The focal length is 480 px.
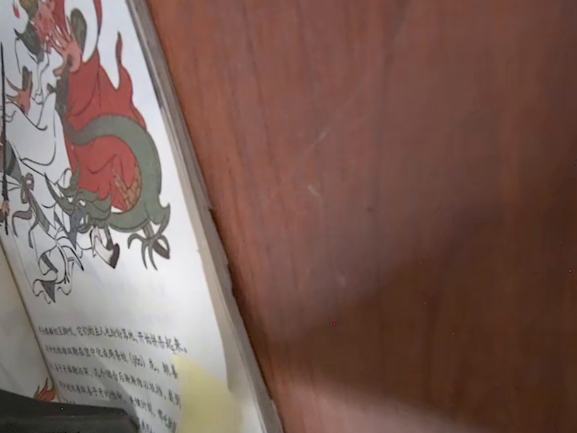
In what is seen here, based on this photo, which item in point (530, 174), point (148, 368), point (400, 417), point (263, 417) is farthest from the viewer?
point (148, 368)

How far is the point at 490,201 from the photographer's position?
0.253 ft

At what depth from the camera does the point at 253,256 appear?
108 millimetres

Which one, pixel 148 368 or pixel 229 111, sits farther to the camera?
pixel 148 368

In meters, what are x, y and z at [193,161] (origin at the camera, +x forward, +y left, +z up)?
(0.110, 0.023, 0.012)

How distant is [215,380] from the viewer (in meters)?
0.125

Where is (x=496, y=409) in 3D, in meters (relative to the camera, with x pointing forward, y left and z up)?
(0.086, -0.032, -0.029)

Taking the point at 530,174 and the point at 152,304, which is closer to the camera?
the point at 530,174

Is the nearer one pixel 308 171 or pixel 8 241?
pixel 308 171

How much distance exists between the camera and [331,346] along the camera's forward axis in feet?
0.338

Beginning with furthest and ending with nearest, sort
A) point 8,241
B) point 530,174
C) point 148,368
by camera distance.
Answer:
point 8,241
point 148,368
point 530,174

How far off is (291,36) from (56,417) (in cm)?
15.4

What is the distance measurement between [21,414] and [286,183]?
0.142 m

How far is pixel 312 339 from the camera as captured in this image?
0.105 meters

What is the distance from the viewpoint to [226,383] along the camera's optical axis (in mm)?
123

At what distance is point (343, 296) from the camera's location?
9.7 centimetres

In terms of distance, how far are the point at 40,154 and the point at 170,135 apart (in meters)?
0.074

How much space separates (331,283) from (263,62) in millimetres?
41

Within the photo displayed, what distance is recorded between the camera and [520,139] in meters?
0.073

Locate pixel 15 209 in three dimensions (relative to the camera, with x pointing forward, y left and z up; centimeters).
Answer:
(18.2, 11.5, 0.4)

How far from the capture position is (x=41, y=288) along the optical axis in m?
0.191

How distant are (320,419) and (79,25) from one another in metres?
0.109
